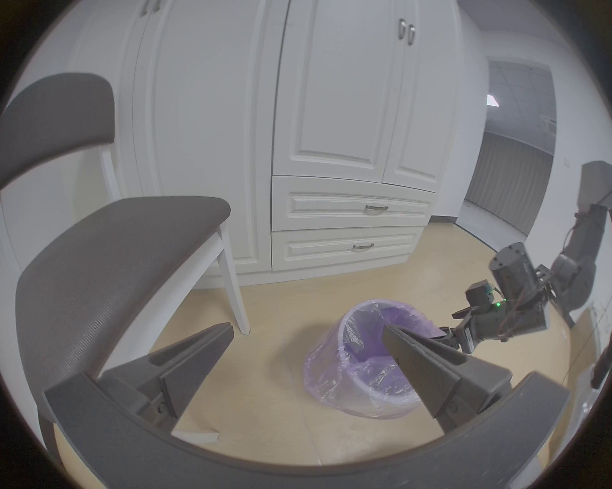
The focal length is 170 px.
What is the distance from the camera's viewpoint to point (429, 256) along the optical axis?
3.298ft

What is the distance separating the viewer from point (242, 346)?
17.90 inches

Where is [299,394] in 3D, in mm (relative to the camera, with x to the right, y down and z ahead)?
(-16, 409, 351)

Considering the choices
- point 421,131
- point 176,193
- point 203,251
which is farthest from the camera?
point 421,131

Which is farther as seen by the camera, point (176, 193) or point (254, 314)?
point (254, 314)

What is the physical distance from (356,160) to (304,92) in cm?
26.0

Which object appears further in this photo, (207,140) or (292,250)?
(292,250)

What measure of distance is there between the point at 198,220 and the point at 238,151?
28.7 centimetres

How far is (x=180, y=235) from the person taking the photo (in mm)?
167

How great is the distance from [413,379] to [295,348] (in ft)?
1.650

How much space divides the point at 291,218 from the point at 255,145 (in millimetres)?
252

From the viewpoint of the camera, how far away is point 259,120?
1.170ft

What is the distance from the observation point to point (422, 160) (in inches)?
21.50

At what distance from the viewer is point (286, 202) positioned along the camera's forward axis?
1.659 feet

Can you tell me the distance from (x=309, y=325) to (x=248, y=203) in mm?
458

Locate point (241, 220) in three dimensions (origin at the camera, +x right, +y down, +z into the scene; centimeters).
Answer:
(-20.4, -7.8, 50.1)

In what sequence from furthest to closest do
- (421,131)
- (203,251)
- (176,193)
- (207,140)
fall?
(421,131), (176,193), (207,140), (203,251)

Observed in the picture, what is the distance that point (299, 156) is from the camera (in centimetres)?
44.1

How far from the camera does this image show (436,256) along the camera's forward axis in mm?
1025

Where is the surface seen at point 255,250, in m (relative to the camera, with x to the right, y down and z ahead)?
(-0.180, 0.019, 0.576)

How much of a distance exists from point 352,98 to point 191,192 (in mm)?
542

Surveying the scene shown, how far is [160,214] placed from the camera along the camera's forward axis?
203mm

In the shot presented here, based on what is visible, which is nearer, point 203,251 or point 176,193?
point 203,251
